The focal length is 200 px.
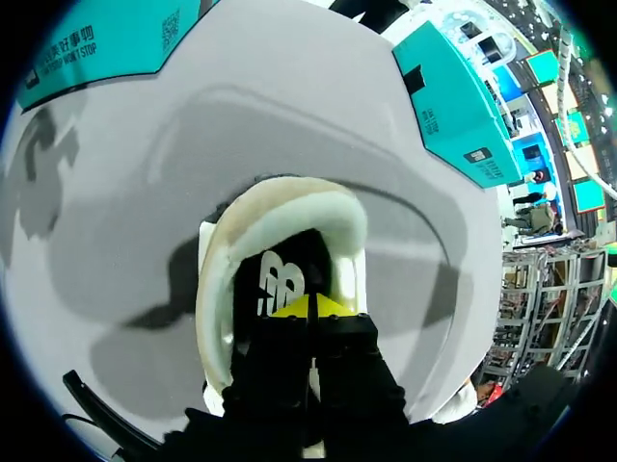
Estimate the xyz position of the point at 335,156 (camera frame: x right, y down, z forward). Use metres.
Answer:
(0.024, -0.070, 0.210)

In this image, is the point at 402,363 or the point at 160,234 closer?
the point at 160,234

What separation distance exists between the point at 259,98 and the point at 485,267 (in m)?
0.629

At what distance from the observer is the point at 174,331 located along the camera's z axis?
0.396ft

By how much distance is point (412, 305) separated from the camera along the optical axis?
239 millimetres

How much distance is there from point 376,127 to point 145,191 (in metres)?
0.276

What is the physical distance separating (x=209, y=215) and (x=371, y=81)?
310 mm

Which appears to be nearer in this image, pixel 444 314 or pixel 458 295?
pixel 444 314

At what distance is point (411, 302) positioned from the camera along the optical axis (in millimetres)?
238

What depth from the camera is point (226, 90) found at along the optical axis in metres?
0.164

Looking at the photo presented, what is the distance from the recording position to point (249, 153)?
16.9cm

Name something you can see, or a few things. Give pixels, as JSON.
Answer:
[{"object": "insole", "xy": [281, 281]}]

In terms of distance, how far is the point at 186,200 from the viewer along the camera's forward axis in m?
0.141

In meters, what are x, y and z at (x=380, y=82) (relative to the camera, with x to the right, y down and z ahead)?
(0.115, -0.240, 0.277)

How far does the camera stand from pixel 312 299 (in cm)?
9.8

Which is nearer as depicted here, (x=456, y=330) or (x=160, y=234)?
(x=160, y=234)

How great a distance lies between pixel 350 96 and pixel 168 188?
243 mm

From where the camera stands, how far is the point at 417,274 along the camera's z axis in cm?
25.0
